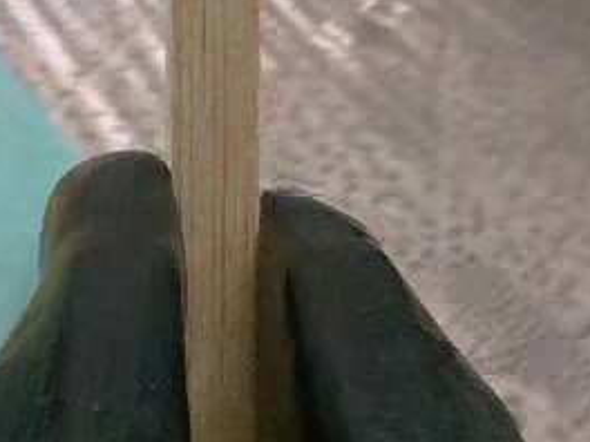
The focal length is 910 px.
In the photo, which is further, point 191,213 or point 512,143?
point 512,143

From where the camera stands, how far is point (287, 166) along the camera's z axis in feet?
1.50

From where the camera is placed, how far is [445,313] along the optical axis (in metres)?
0.41

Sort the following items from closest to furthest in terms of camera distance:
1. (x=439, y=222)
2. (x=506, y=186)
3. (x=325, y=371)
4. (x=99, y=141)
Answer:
(x=325, y=371)
(x=99, y=141)
(x=439, y=222)
(x=506, y=186)

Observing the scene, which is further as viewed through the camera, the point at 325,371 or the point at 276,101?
the point at 276,101

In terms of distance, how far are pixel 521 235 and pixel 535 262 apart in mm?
22

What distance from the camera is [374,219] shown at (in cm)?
44.9

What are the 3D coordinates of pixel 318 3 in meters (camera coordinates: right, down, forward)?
(0.017, -0.163, 0.683)

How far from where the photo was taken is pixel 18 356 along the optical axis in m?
0.07

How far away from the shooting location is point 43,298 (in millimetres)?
73

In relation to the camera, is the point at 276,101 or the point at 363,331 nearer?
the point at 363,331

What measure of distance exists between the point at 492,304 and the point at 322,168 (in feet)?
0.34

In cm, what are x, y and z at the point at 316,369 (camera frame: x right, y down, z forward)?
(0.1, 1.1, 6.9)

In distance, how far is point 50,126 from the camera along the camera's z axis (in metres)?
0.39

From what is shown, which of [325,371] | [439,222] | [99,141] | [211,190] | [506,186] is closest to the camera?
[325,371]

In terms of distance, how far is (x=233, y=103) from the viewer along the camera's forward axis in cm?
8.9

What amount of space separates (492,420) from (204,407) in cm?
2.8

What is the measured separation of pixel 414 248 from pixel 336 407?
38.1 cm

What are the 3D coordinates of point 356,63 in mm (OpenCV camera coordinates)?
(40, -105, 613)

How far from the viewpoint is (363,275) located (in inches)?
3.06

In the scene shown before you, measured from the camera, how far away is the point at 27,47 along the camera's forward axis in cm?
44.4

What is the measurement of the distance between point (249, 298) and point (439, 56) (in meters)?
0.62
